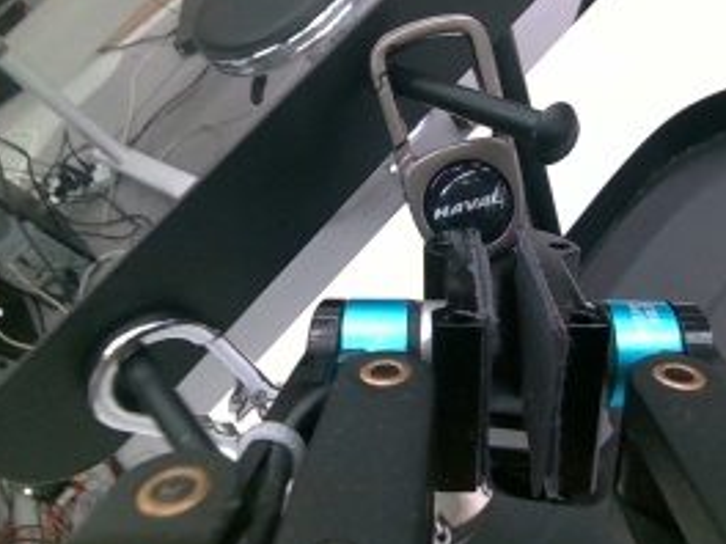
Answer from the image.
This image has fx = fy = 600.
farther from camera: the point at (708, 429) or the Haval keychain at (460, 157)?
The Haval keychain at (460, 157)
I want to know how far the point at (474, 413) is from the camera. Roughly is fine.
About 8 centimetres
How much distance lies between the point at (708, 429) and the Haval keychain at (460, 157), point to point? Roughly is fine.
About 5 centimetres
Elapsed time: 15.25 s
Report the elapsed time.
15.25 s
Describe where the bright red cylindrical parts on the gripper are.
They're turquoise, not red, on either side of the jaws.
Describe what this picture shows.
A black gripper with turquoise parts is in front of a metal carabiner keychain hanging on a black peg, with another metal ring on a second peg and a cluttered floor with cables behind.
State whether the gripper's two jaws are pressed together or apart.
The two jaws are apart, with a gap between them.
